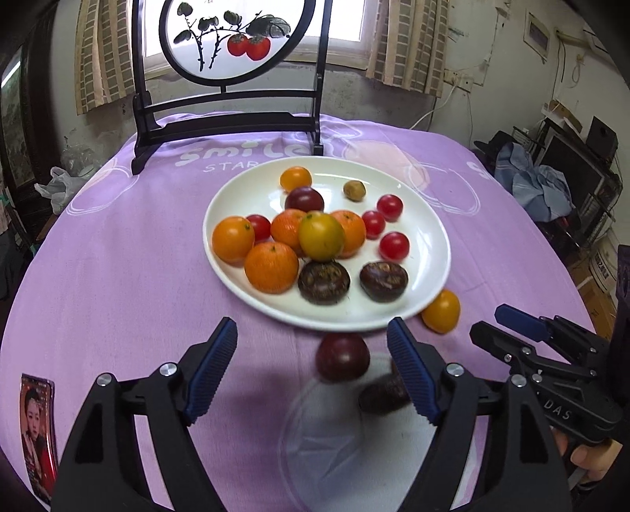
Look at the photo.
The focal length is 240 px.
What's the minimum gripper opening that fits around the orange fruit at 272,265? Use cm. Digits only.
4
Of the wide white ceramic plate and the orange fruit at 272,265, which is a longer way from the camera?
wide white ceramic plate
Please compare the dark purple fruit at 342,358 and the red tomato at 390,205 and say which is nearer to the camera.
dark purple fruit
